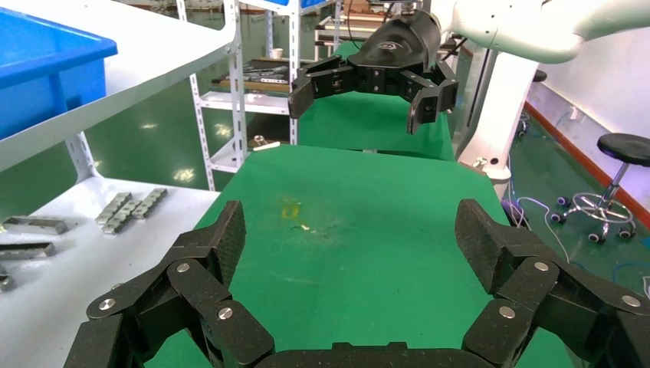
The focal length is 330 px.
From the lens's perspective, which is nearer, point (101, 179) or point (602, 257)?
point (101, 179)

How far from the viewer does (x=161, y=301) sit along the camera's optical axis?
9.9cm

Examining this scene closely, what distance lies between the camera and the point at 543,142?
292.3cm

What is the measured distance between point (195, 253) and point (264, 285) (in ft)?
1.257

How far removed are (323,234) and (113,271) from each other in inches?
14.77

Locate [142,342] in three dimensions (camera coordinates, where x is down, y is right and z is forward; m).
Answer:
(0.046, -0.054, 0.098)

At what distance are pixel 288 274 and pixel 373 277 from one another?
0.419 ft

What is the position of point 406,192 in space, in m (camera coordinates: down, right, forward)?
(0.010, 0.167, 0.691)

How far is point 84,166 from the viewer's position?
0.795 metres

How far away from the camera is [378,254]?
21.31 inches

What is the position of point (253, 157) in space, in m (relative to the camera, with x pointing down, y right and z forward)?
(-0.071, -0.169, 0.780)

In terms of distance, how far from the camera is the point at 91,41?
0.380m

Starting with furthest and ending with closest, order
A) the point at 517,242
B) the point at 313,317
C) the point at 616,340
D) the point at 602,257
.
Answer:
the point at 602,257, the point at 313,317, the point at 517,242, the point at 616,340

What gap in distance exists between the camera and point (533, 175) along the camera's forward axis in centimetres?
245.2

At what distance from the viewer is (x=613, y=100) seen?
234.1 centimetres

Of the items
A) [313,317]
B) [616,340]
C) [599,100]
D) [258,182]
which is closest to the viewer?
[616,340]

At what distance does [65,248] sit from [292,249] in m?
0.441

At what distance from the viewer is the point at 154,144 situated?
2.445 meters

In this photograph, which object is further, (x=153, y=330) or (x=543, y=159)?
(x=543, y=159)

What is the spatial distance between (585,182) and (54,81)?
2977mm

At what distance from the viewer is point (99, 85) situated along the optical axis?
0.385 meters

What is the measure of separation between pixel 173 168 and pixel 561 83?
327.3 centimetres

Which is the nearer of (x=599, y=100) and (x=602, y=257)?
(x=602, y=257)
